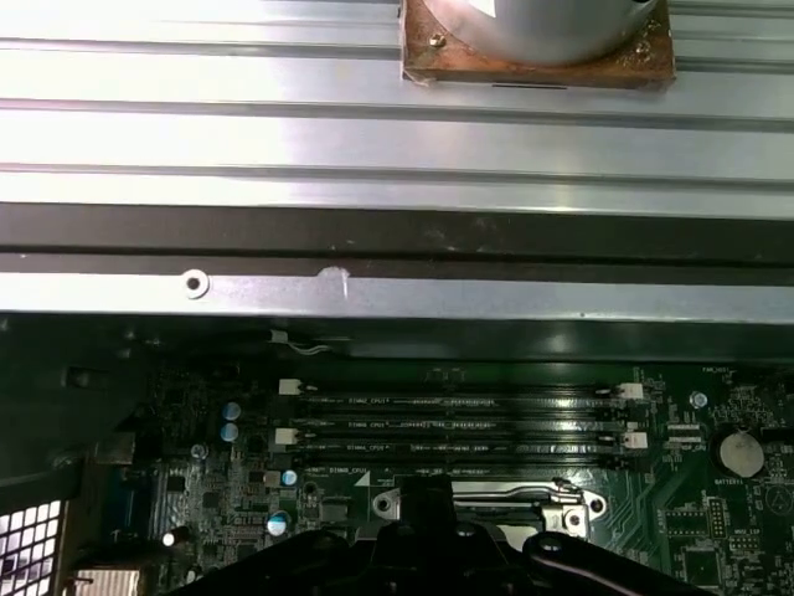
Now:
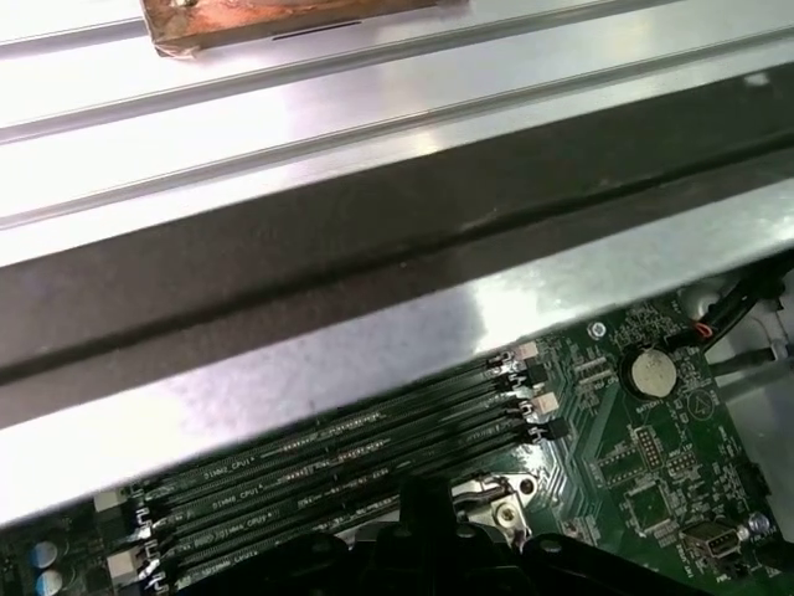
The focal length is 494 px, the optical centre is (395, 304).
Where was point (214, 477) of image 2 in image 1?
[355, 403]
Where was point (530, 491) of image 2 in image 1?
[598, 510]
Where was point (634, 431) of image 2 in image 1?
[707, 498]
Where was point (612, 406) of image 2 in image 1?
[693, 469]
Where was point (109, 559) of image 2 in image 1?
[277, 430]
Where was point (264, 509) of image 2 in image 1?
[384, 441]
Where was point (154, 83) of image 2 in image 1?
[393, 98]
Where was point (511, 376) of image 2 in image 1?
[612, 410]
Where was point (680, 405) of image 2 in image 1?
[758, 492]
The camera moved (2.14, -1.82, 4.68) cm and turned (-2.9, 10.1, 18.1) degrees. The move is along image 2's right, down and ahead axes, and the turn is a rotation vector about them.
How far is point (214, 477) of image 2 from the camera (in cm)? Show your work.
Match in image 1: (355, 403)
Lens distortion: small
Without the rotation = (355, 403) rotated by (2.9, -10.1, -18.1) degrees = (297, 401)
Disparity in x = 297 - 214 = 83 px
Pixels from centre = 297 - 395 = -98 px
Depth = (focal length · move right - pixels from centre · move ahead) / disparity = (494 · 2.14 - (-98) · 4.68) / 83 = (1057.16 - (-458.64)) / 83 = 1515.8 / 83 = 18.3 cm
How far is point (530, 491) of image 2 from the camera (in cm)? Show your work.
Match in image 1: (598, 510)
Lens distortion: small
Without the rotation = (598, 510) rotated by (2.9, -10.1, -18.1) degrees = (546, 416)
Disparity in y = 416 - 491 = -75 px
Pixels from centre = 416 - 304 = 112 px
Depth = (focal length · move down - pixels from centre · move ahead) / disparity = (494 · (-1.82) - 112 · 4.68) / (-75) = (-899.08 - 524.16) / (-75) = -1423.24 / (-75) = 19.0 cm
